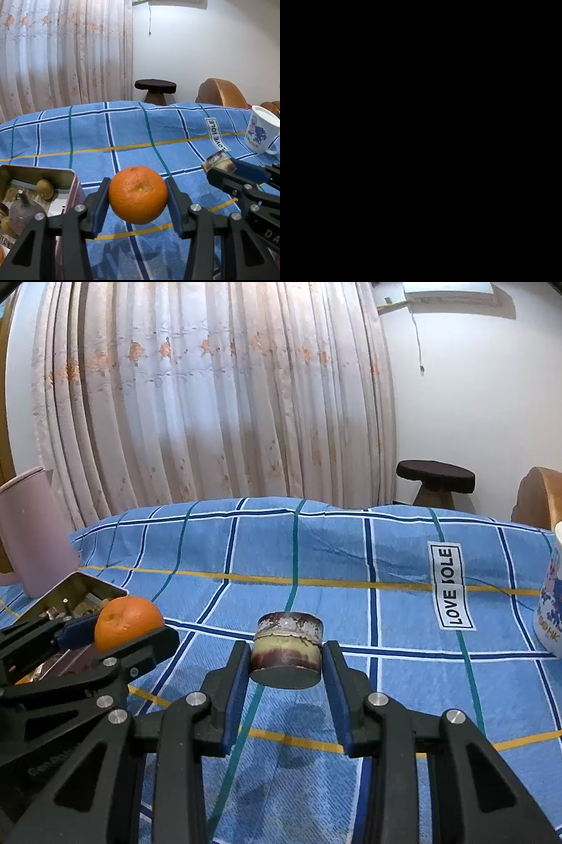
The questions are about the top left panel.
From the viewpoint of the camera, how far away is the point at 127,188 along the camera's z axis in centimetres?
9.0

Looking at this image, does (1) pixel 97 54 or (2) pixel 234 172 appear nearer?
(2) pixel 234 172

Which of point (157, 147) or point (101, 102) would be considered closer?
point (157, 147)

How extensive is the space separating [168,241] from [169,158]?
0.472 ft

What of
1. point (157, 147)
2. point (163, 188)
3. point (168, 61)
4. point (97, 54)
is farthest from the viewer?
point (168, 61)

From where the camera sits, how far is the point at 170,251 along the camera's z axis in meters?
0.11

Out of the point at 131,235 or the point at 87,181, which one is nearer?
the point at 131,235

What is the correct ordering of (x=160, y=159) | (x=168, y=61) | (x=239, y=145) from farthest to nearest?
(x=168, y=61)
(x=239, y=145)
(x=160, y=159)

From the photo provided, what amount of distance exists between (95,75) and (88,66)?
0.18m

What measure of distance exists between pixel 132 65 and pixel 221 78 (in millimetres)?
1559

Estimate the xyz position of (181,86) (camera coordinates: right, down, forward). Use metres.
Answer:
(0.717, -0.941, 2.239)

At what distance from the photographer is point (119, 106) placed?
28.6cm

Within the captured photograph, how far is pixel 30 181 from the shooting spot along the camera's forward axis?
0.16 meters

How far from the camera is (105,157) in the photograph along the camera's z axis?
238mm

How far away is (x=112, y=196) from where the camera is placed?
9.2 cm

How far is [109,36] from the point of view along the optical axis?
4.786 ft

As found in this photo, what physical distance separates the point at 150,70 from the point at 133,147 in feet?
7.56

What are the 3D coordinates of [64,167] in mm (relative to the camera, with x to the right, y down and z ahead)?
(-128, 45, 210)

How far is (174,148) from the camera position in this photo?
0.868 ft

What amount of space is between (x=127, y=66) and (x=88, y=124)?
6.967 ft

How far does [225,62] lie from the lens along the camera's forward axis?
5.949 ft

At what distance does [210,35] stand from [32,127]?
103.86 inches

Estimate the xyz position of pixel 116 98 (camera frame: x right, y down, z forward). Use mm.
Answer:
(-340, -612, 2005)
